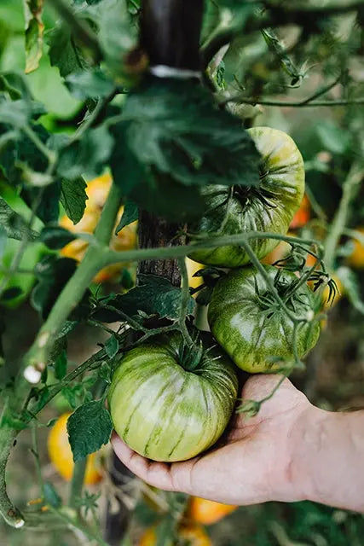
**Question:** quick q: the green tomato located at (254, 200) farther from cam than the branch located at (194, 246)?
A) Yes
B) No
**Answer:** A) Yes

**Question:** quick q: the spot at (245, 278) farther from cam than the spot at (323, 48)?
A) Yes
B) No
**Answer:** A) Yes

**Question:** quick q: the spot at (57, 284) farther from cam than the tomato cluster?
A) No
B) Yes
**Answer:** A) No

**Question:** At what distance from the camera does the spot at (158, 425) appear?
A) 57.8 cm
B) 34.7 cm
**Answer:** A) 57.8 cm

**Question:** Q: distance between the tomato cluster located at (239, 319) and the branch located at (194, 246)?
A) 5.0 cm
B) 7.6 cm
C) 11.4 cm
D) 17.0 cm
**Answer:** C) 11.4 cm

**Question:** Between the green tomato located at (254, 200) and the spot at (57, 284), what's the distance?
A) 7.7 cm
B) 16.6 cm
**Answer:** B) 16.6 cm

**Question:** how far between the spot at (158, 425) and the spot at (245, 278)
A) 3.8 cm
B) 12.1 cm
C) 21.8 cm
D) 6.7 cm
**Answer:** B) 12.1 cm

